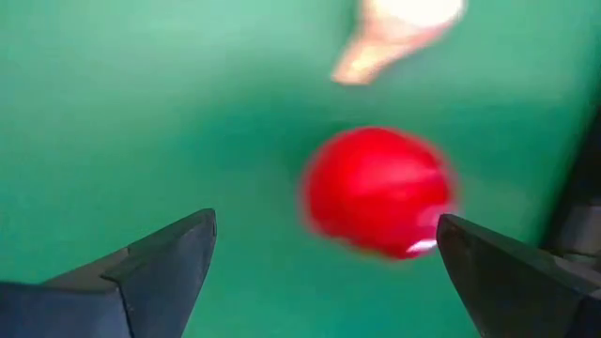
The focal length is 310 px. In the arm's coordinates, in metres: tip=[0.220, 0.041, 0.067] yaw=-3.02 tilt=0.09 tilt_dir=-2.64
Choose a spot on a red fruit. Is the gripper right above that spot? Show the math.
Red fruit: pixel (378, 196)
Going straight down, the gripper lands at: (318, 189)
Offset right in the picture ≈ 0.023 m
Offset up in the picture ≈ 0.002 m
Picture right, in the arm's axes = (cos(yaw), sin(yaw)) = (cos(-3.02), sin(-3.02)) = (-0.993, -0.121)
Picture up, in the arm's axes = (-sin(yaw), cos(yaw)) = (0.121, -0.993)
Move = offset right × picture right + offset up × picture up = 0.023 × (-0.993, -0.121) + 0.002 × (0.121, -0.993) = (-0.023, -0.005) m
New position = tip + move = (0.220, 0.041) + (-0.023, -0.005) = (0.197, 0.036) m
Distance to move = √((-0.023)² + (-0.005)²) = 0.024 m
Lined up (within 0.02 m)? 0.024 ≥ 0.02, so no
